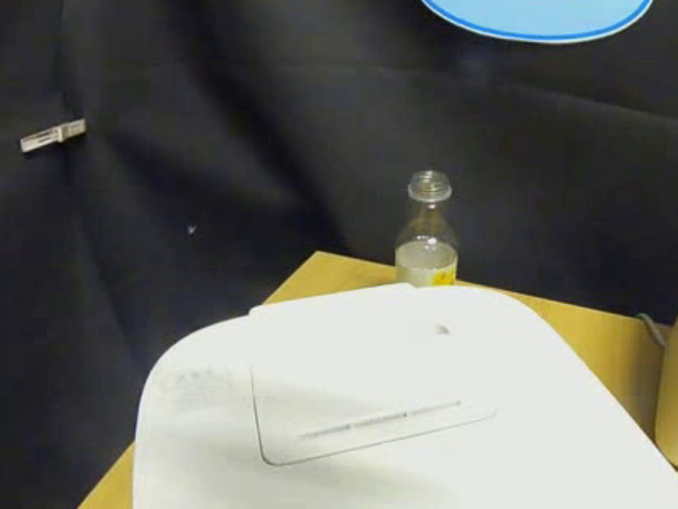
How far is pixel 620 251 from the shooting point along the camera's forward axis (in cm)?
56.6

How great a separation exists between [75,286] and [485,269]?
0.656 m

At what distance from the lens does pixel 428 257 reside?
49.0 centimetres

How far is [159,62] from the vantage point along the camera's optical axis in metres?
0.697

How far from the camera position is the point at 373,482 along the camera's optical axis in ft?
0.635

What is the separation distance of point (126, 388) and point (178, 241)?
0.329 meters

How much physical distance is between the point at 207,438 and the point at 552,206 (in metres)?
0.508

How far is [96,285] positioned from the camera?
82.3 centimetres

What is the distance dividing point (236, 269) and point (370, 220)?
0.910 feet

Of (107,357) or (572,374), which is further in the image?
(107,357)

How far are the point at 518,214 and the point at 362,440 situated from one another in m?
0.465

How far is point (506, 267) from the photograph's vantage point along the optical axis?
0.638 metres

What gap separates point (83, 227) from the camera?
30.91 inches

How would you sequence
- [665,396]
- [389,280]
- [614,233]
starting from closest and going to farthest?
[665,396] → [614,233] → [389,280]

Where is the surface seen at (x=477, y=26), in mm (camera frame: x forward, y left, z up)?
(525, -136, 300)

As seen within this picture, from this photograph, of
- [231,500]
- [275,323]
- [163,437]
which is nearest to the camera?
[231,500]

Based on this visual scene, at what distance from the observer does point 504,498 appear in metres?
0.177

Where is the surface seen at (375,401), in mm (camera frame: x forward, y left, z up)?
(237, -15, -79)

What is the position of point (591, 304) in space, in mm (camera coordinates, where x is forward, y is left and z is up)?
(612, -328, -71)

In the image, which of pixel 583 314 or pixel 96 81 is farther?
pixel 96 81

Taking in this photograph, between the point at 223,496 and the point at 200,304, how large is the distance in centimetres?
73.2

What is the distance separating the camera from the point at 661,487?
166mm
